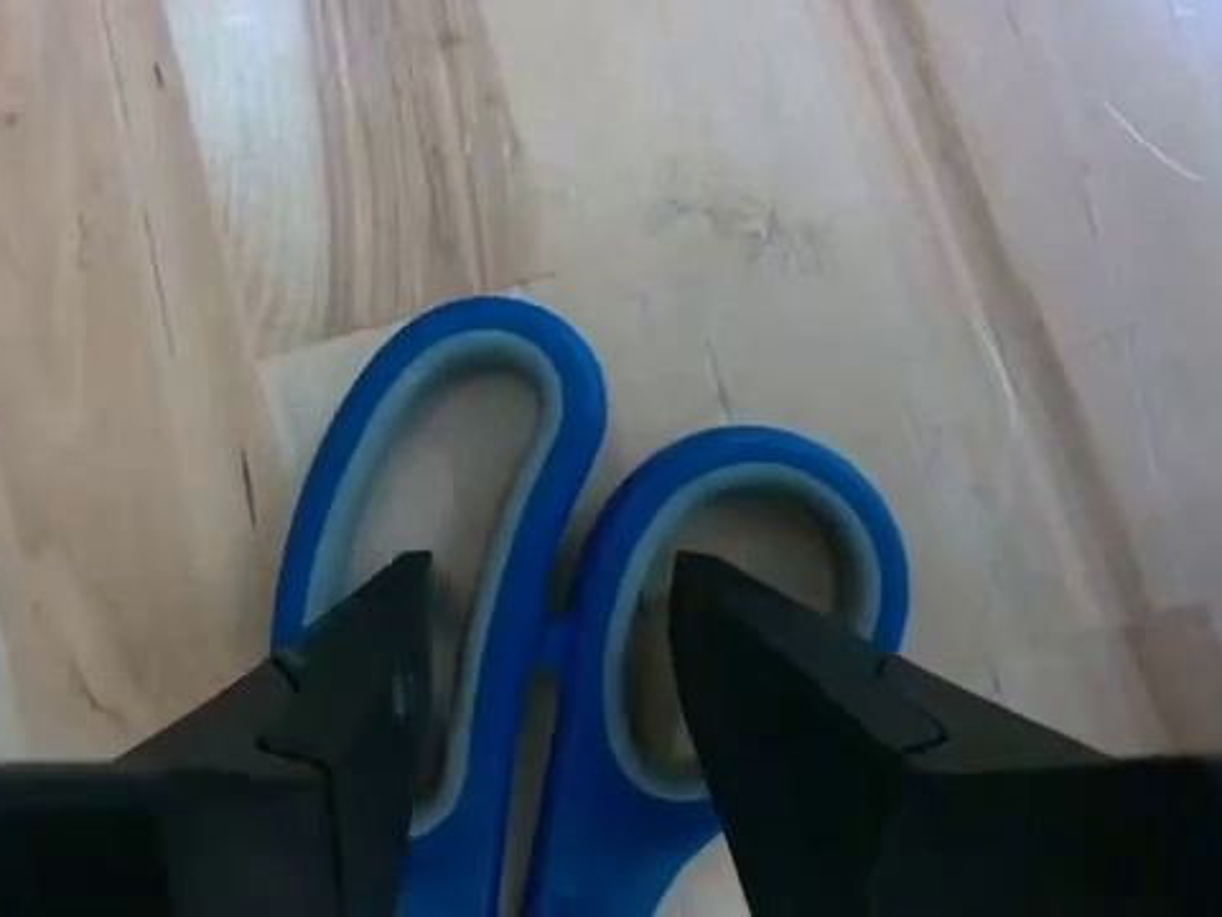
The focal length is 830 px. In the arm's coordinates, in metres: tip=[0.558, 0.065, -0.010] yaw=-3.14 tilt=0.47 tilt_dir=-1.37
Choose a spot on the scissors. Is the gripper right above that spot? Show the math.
Scissors: pixel (591, 650)
Where the gripper would land: (571, 594)
Error right in the image ≈ 0.003 m
Error up in the image ≈ -0.004 m
Image right, in the arm's axes = (cos(yaw), sin(yaw)) = (cos(-3.14), sin(-3.14)) = (-1.000, -0.002)
Image up, in the arm's axes = (-sin(yaw), cos(yaw)) = (0.002, -1.000)
Move = error right · image right + error up · image up = 0.003 · (-1.000, -0.002) + (-0.004) · (0.002, -1.000) = (-0.003, 0.004) m
New position = tip + move = (0.558, 0.065) + (-0.003, 0.004) = (0.555, 0.069) m
Length of the move = √((-0.003)² + 0.004²) = 0.005 m
Lined up (within 0.02 m)? 0.005 < 0.02, so yes
